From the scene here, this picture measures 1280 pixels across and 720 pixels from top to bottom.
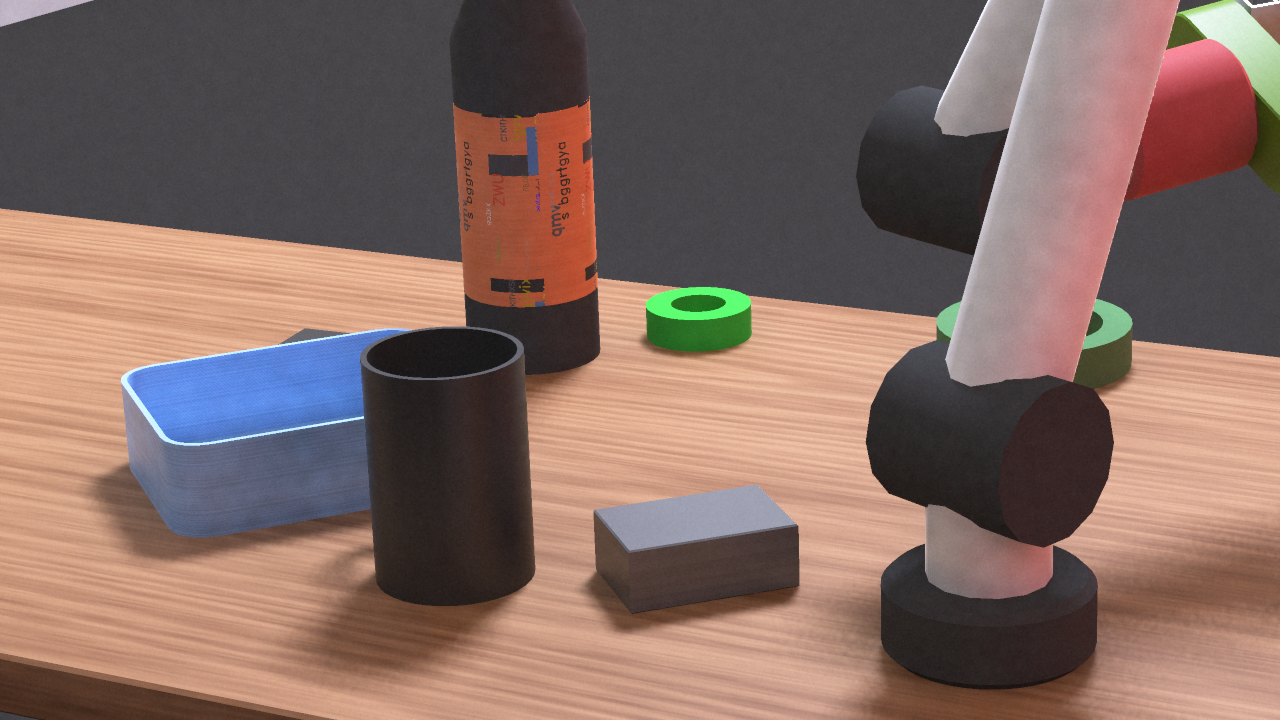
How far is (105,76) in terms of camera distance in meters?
5.335

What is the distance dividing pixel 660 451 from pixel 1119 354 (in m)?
0.266

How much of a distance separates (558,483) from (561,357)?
0.561 ft

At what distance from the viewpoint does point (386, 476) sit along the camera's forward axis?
1.312 metres

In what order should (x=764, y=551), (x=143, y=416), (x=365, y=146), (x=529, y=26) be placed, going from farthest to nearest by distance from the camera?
(x=365, y=146), (x=529, y=26), (x=143, y=416), (x=764, y=551)

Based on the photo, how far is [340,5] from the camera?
585.2cm

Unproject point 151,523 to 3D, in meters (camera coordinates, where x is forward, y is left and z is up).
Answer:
(1.429, 0.242, -0.081)

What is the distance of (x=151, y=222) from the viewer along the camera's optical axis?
440.6 centimetres

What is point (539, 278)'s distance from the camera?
1.599 m

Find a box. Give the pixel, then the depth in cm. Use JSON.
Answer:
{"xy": [696, 548], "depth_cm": 130.4}

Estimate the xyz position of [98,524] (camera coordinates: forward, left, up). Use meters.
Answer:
(1.430, 0.269, -0.082)

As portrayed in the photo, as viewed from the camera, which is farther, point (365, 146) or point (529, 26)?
point (365, 146)

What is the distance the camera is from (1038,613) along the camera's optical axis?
3.967 feet

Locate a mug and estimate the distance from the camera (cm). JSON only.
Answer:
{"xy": [448, 465], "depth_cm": 129.8}

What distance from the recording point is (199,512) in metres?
1.405

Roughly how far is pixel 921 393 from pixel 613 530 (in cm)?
17.8

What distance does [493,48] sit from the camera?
1.558m

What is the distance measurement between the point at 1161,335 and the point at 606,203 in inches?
39.96

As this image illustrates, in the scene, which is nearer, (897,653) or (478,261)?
(897,653)
